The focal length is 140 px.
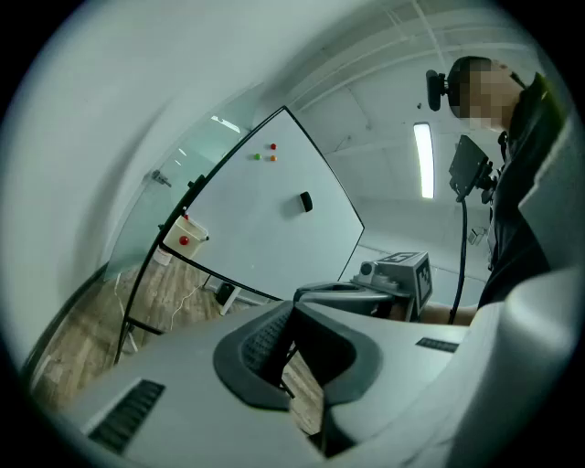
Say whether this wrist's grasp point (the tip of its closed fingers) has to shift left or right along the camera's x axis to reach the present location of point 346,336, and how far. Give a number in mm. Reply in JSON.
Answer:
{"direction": "right", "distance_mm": 17}

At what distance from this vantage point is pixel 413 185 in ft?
7.62

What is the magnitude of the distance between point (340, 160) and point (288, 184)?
290.0 cm

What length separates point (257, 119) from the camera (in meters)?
1.63

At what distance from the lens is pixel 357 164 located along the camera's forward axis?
9.075ft

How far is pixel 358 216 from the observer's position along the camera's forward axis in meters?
1.13

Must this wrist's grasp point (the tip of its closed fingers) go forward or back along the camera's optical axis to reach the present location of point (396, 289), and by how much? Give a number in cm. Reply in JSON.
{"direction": "forward", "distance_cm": 2.6}

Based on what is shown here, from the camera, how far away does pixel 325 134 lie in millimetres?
2503

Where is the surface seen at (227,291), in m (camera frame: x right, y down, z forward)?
(-0.946, 0.837, 1.805)

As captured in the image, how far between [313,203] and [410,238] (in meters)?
3.01

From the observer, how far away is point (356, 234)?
114.8cm

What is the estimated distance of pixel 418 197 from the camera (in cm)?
247.9

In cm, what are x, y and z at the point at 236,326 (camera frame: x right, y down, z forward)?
(-3.0, 4.9, 6.2)

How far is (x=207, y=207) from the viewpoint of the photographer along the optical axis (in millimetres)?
494

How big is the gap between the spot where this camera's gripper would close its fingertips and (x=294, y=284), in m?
0.77

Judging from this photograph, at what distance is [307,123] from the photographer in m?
2.44

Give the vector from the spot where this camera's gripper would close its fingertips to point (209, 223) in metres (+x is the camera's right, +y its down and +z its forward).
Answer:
(-0.344, -0.094, 0.401)

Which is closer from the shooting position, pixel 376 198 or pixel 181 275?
pixel 181 275

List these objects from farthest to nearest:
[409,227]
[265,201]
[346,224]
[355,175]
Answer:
[355,175] → [409,227] → [346,224] → [265,201]

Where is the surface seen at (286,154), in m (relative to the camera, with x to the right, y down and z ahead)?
(-0.031, -0.401, 0.646)

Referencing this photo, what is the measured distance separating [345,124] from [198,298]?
369.5cm

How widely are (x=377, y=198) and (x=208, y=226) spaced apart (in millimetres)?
3910

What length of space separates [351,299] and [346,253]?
1073 millimetres

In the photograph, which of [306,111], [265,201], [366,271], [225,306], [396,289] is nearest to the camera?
[396,289]

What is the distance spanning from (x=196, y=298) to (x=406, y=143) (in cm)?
396.9

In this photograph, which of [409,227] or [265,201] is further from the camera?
[409,227]

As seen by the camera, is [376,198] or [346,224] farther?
[376,198]
